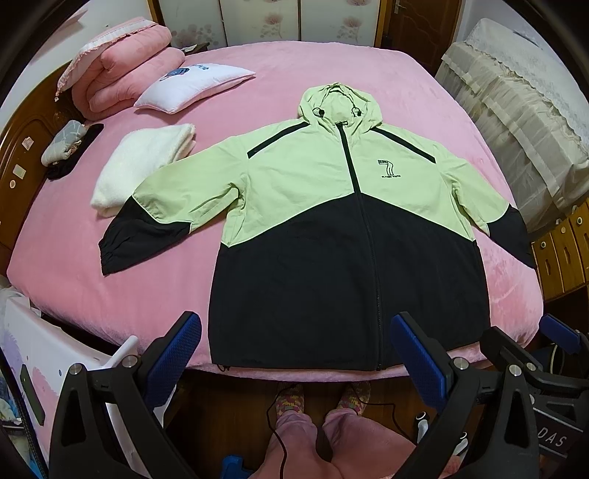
**Is the separation between pixel column 468, row 133 and the camera under 10 inches? Answer yes or no.**
No.

**What distance separates pixel column 294, row 318 from the camera (inches)?**
About 15.8 inches.

**does the camera sit more than 27 inches from pixel column 433, row 209
Answer yes or no.**
No.

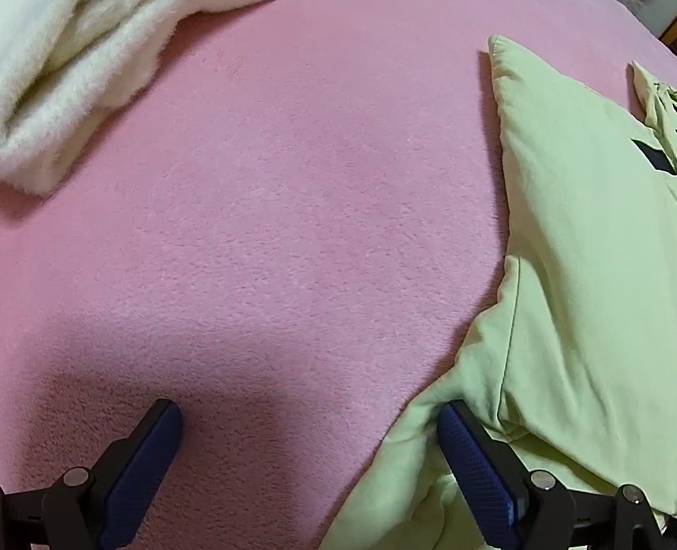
**Is the separation between pixel column 124, row 239 and the camera under 3 inches? Answer yes or no.**
No.

**What distance separates pixel column 431, row 419 from the camera (inches)?**
About 4.7 inches.

**does the camera sit more than 10 inches from pixel column 414, row 93
Answer yes or no.**
No.

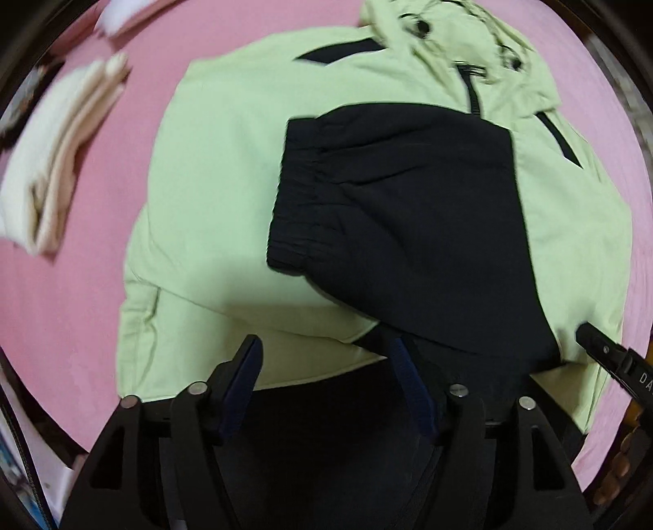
**Is the separation between pixel column 526, row 314 and the camera under 3 inches? Answer yes or no.**
No.

**What distance separates pixel column 415, row 154 from the camera (inches)?**
About 5.7 inches.

**does the camera sit more than 3 inches from pixel column 324, row 166
Answer yes or no.**
Yes.

